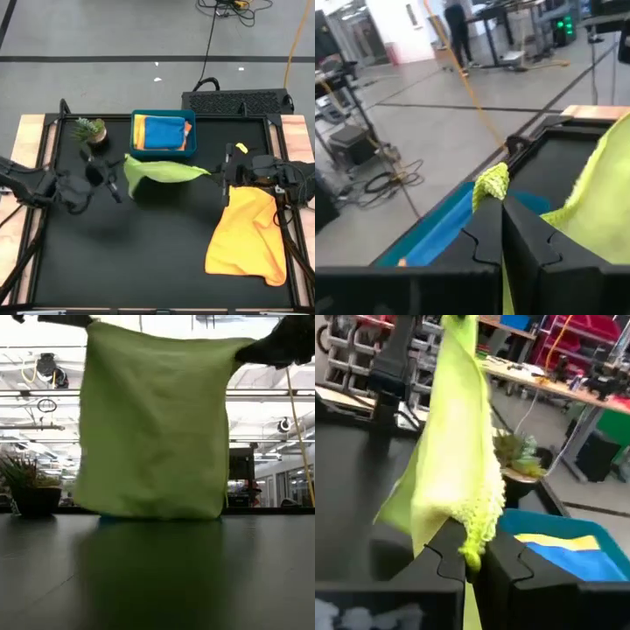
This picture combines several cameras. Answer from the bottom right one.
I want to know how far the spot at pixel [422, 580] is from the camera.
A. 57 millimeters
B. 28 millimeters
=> A
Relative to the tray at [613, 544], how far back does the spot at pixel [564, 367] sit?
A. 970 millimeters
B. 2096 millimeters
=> B
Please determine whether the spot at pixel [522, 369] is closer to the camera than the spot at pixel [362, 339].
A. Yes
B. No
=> B
